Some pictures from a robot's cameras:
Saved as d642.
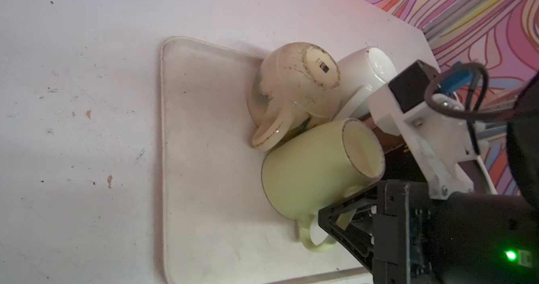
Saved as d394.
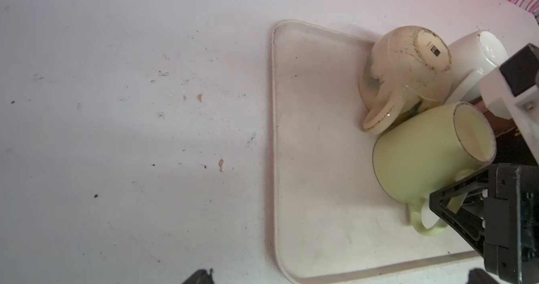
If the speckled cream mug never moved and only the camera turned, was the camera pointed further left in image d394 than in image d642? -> yes
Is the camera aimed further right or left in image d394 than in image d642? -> left
